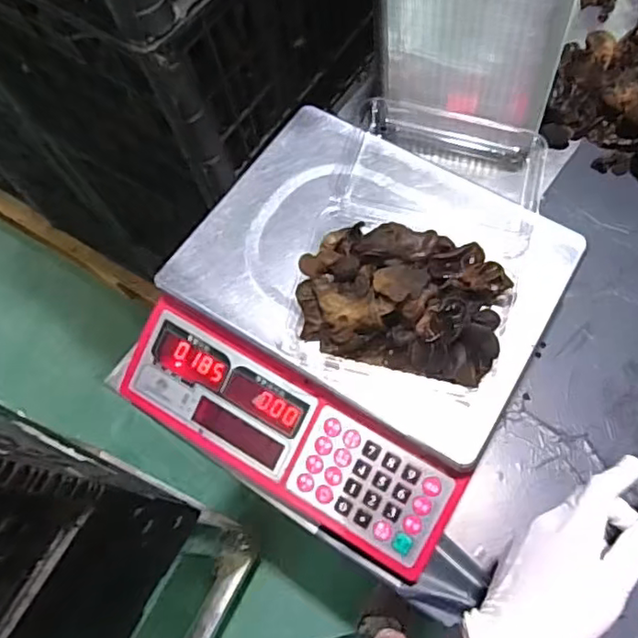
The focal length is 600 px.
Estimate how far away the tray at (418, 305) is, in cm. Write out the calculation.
Opposite edges: (298, 268), (500, 316)
Actual size ≈ 15.5 cm
Size in pixels = √((500 − 298)² + (316 − 268)²) = 208 px
Depth = focal length × actual size ÷ size in pixels = 600 × 15.5 ÷ 208 = 44.7 cm
